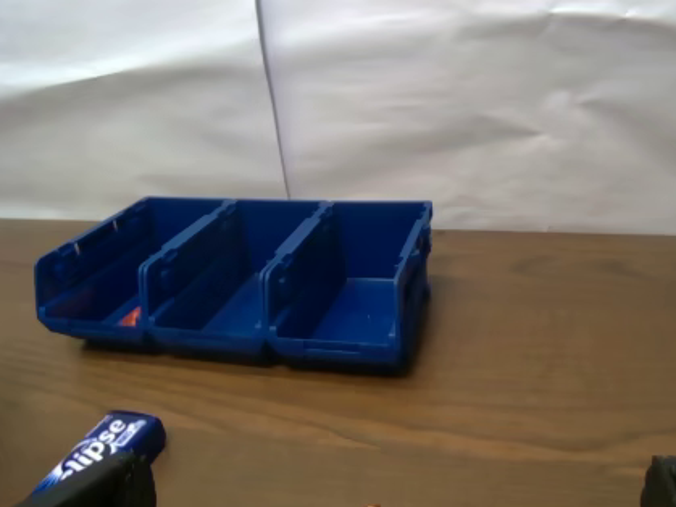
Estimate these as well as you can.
* **the blue three-compartment tray located at column 242, row 280 L/R of the fingertips:** Left
* **the blue three-compartment tray located at column 242, row 280 forward distance from tips along the approach axis:** 38.3 cm
